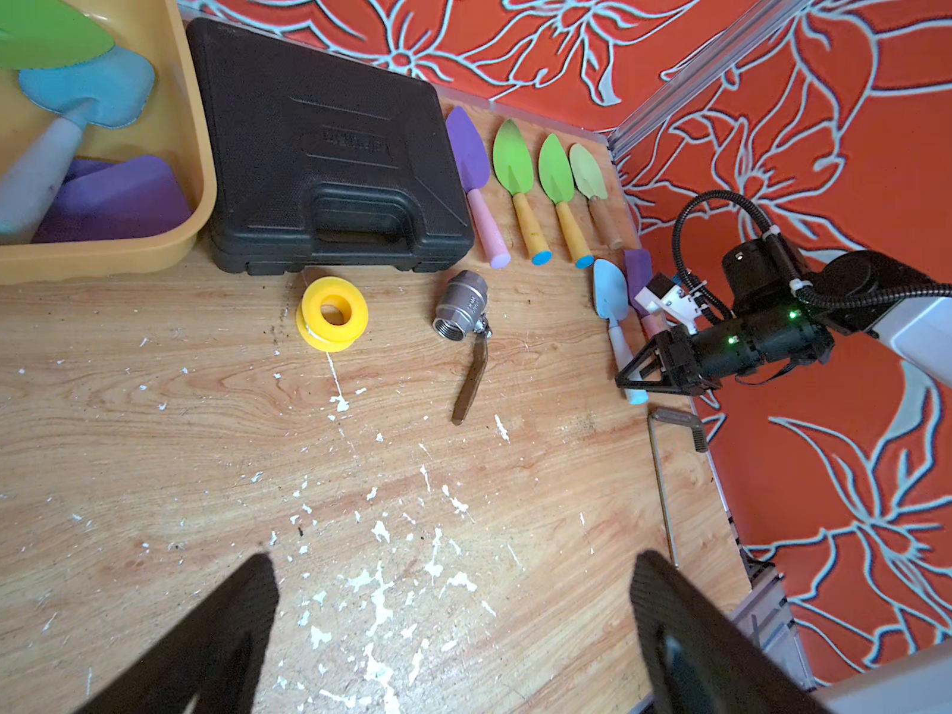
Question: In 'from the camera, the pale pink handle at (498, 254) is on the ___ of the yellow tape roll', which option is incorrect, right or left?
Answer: Left

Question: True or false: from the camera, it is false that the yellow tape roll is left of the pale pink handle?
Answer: False

